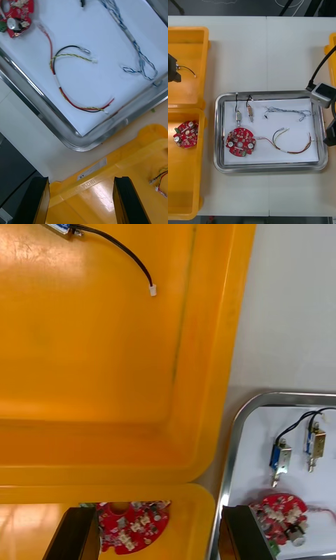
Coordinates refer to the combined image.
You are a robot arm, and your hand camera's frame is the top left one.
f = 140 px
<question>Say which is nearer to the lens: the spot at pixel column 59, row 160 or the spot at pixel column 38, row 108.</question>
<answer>The spot at pixel column 38, row 108.</answer>
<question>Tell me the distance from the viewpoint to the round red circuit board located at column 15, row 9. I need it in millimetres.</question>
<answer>216 mm.</answer>
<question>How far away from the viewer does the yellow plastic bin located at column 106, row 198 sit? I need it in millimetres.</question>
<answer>326 mm.</answer>
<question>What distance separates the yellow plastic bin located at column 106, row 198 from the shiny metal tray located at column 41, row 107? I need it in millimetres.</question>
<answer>251 mm.</answer>
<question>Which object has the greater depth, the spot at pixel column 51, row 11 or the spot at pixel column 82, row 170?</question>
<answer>The spot at pixel column 82, row 170.</answer>
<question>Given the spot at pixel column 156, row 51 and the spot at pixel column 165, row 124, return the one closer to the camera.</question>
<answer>The spot at pixel column 156, row 51.</answer>
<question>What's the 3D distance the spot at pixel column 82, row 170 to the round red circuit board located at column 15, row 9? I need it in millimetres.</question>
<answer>317 mm.</answer>
